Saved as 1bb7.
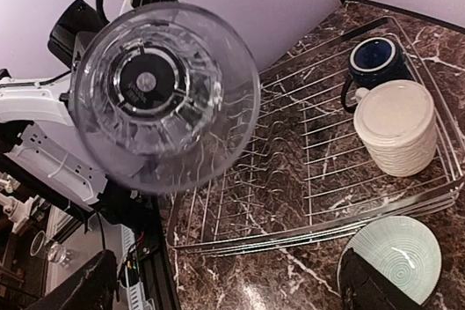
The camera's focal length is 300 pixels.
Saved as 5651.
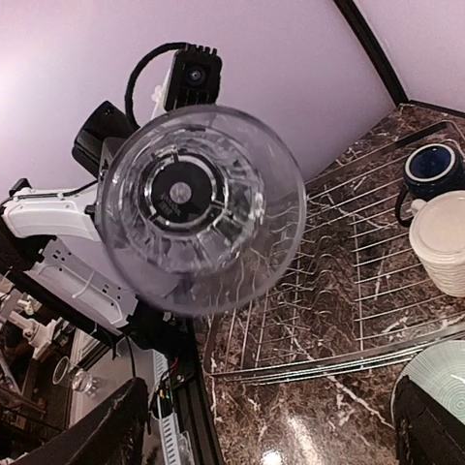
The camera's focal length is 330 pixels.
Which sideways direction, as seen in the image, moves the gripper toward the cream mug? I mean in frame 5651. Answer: right
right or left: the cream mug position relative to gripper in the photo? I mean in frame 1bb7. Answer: right
